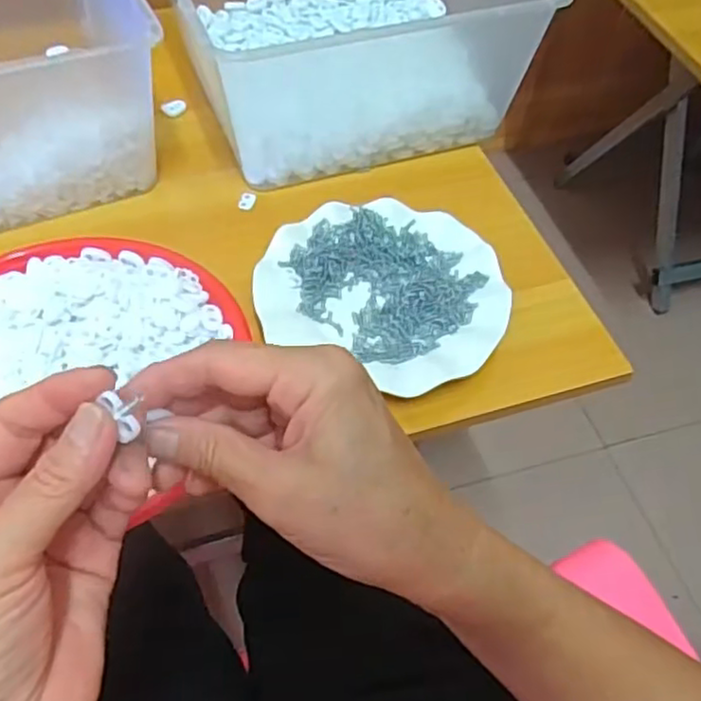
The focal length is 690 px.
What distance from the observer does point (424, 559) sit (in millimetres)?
232

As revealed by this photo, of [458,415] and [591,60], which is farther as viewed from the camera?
[591,60]

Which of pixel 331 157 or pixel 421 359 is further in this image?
pixel 331 157

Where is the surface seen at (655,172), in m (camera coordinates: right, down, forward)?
(0.475, -0.277, 1.072)

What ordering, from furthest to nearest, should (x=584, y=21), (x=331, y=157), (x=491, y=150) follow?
(x=491, y=150), (x=584, y=21), (x=331, y=157)

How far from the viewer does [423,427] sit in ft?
1.545

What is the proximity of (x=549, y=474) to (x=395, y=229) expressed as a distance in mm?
642

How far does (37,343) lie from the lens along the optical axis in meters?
0.448

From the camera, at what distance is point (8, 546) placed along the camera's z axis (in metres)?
0.209

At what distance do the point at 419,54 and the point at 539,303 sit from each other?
0.288 metres

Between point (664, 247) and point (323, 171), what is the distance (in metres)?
0.723

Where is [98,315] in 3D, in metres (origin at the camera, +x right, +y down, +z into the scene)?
(-0.170, -0.023, 0.464)

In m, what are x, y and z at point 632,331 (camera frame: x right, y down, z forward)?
(0.483, -0.033, 1.177)

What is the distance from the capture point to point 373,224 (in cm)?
54.0

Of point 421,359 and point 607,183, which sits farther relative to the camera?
point 607,183

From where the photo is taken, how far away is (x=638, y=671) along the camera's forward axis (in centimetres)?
26.7

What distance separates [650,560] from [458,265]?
1.992ft

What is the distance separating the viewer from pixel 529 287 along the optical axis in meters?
0.526

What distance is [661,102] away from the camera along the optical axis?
1.030 metres

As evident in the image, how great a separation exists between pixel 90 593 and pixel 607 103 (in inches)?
49.52

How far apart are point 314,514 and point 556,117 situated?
4.055 feet

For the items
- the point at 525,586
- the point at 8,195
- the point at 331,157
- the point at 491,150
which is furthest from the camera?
the point at 491,150

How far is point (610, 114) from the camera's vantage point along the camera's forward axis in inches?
48.94
